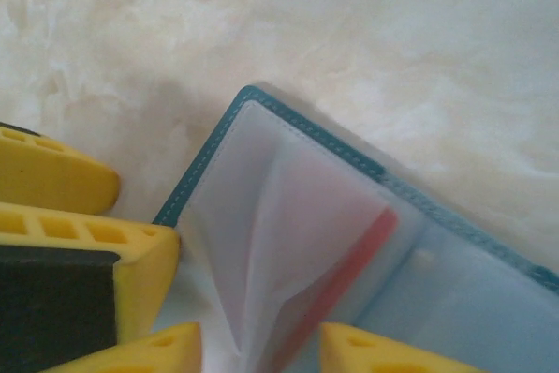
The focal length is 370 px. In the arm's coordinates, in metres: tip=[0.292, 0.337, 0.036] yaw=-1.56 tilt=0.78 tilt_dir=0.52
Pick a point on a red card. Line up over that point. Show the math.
Red card: pixel (353, 263)
Spot straight below the gripper: (283, 334)
Gap right in the picture ≈ 0.021 m
Gap up in the picture ≈ 0.020 m
Picture right, in the arm's axes = (cos(yaw), sin(yaw)) = (cos(-1.56), sin(-1.56)) = (0.011, -1.000)
Picture up, in the arm's axes = (-sin(yaw), cos(yaw)) = (1.000, 0.011)
Move = gap right × picture right + gap up × picture up = 0.021 × (0.011, -1.000) + 0.020 × (1.000, 0.011) = (0.020, -0.021) m
New position = tip + move = (0.292, 0.337) + (0.020, -0.021) = (0.312, 0.316) m
Distance to move = √(0.020² + (-0.021)²) = 0.029 m
Lined up to begin with (within 0.02 m)? 0.029 ≥ 0.02, so no
